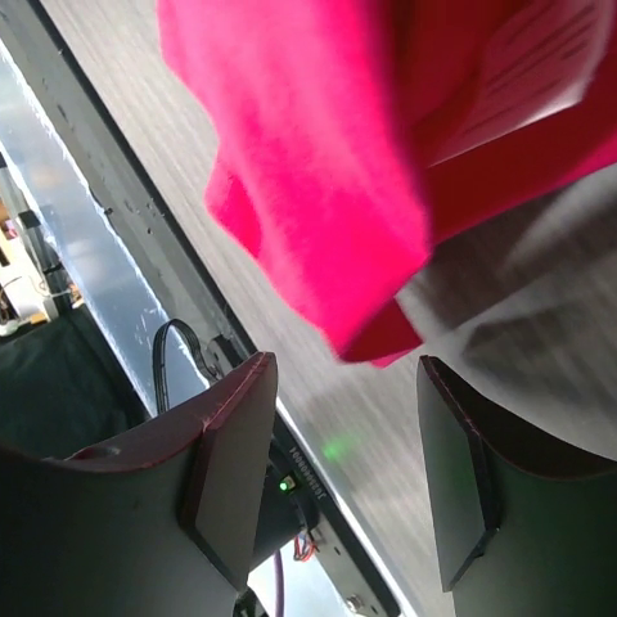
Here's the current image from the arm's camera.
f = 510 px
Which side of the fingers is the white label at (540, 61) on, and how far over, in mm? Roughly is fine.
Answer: right by 33 millimetres
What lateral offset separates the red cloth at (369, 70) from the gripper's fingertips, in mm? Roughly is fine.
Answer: right by 6 millimetres
